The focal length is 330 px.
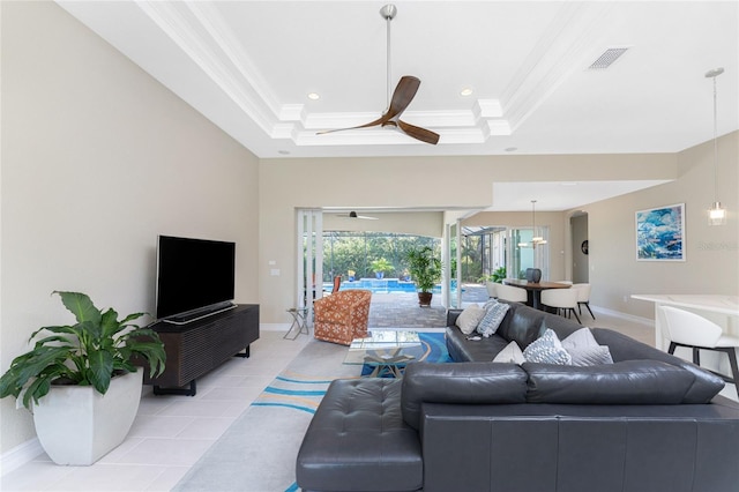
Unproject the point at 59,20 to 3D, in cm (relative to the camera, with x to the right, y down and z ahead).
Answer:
(-221, -161, 239)

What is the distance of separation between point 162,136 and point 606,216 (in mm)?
8428

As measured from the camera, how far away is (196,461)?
86.4 inches

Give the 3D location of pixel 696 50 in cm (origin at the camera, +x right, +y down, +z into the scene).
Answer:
(283, -169, 289)

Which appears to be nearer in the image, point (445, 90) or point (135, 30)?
point (135, 30)

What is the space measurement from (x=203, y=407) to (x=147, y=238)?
166 cm

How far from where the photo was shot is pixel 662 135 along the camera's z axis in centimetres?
482

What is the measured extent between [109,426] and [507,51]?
4451 mm

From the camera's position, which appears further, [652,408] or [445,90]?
[445,90]

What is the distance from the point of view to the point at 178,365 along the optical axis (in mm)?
2922

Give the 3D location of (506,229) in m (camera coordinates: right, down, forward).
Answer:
(3.88, -0.48, 9.51)

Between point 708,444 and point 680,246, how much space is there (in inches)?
214

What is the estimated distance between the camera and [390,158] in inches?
228

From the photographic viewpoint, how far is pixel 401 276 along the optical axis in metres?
11.6

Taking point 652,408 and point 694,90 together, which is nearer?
point 652,408

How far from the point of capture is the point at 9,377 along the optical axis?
189cm

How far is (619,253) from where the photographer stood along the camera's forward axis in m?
7.02

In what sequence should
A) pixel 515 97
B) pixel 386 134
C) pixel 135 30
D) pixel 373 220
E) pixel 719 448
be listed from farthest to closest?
pixel 373 220 → pixel 386 134 → pixel 515 97 → pixel 135 30 → pixel 719 448

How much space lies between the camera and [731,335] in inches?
127

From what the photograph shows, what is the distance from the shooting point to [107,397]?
2.16 m

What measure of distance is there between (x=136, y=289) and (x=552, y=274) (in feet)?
30.2

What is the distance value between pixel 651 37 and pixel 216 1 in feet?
11.4

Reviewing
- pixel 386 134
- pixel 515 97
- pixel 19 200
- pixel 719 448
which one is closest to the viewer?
pixel 719 448
